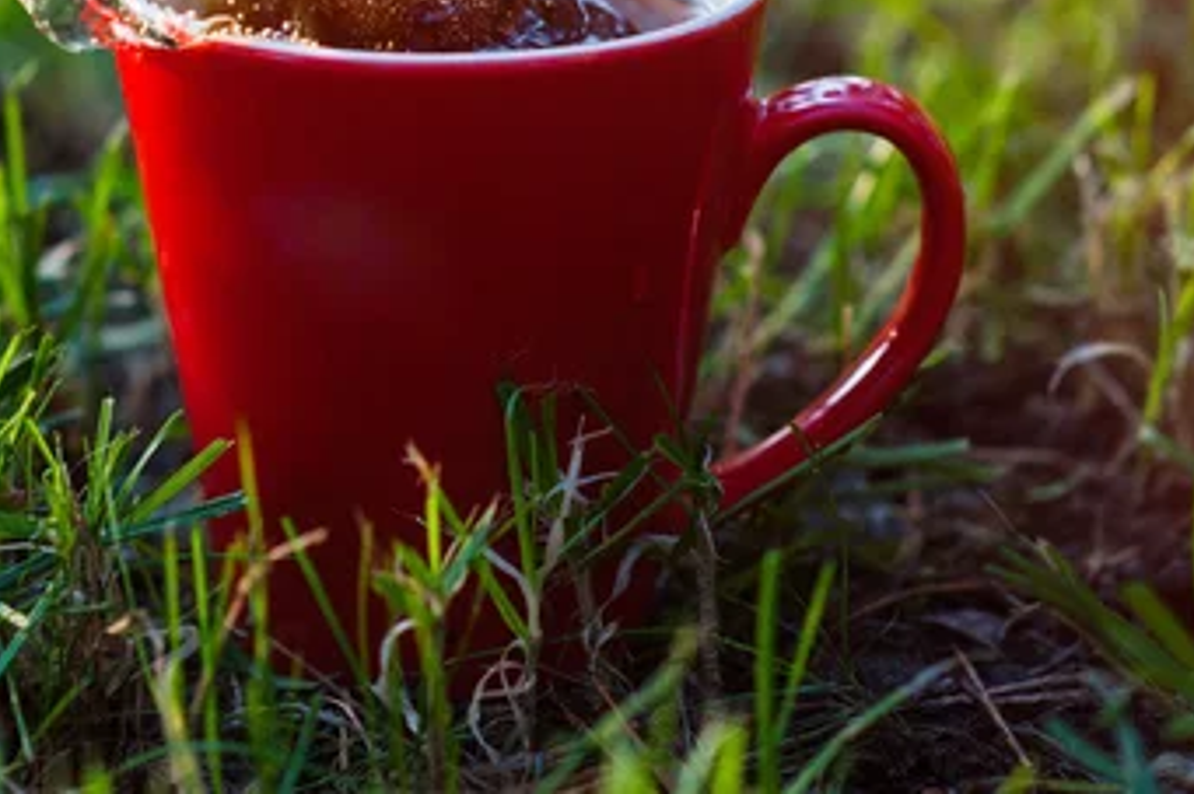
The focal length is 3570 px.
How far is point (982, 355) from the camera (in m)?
0.582
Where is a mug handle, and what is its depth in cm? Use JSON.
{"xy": [915, 299], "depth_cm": 48.9}
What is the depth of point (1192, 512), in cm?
53.6
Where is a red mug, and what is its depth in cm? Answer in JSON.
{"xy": [488, 239], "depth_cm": 45.6}
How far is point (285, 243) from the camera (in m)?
0.459
